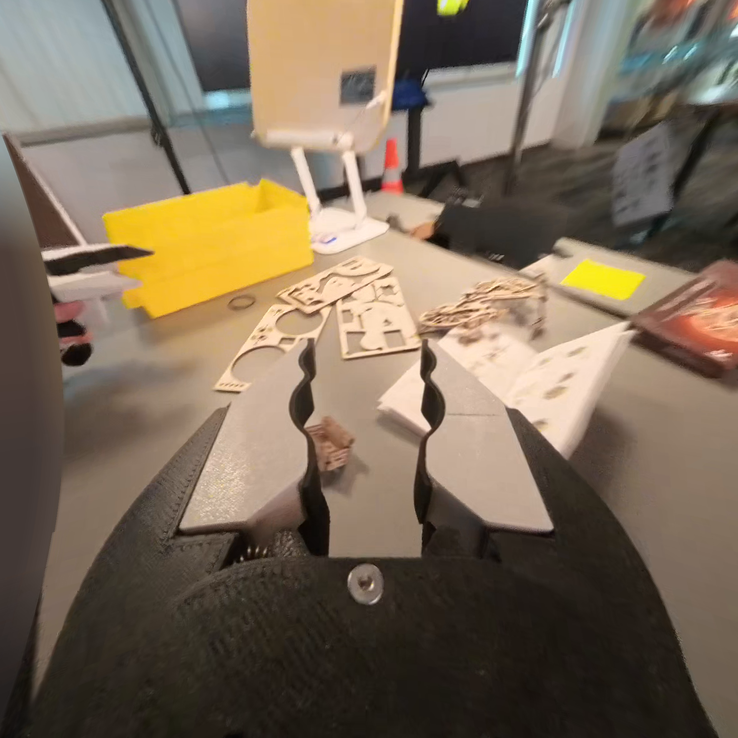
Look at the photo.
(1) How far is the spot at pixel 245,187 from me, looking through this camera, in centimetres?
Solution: Maybe 59.4 cm.
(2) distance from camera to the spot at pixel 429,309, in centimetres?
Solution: Depth: 42.0 cm.
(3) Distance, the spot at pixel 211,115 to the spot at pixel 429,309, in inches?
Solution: It comes to 110.6 in.
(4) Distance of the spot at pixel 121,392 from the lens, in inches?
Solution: 13.7 in from the camera.
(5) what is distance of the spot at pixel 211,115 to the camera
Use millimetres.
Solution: About 2243 mm.
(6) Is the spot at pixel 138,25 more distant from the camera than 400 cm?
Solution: no
